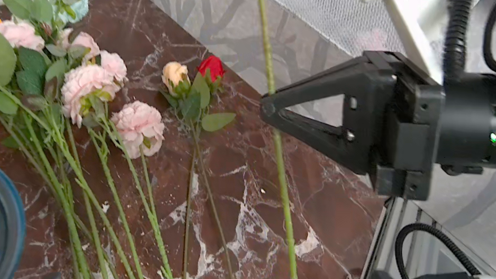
Prompt: Tell me if the pink flower seen at <138, 119> would slide into a 3cm opening without touching the sides.
Response: No.

Prompt: How far away from the viewer does the red rose seen at <212, 69> sit in centimeters? Tell me briefly.
Response: 66.4cm or so.

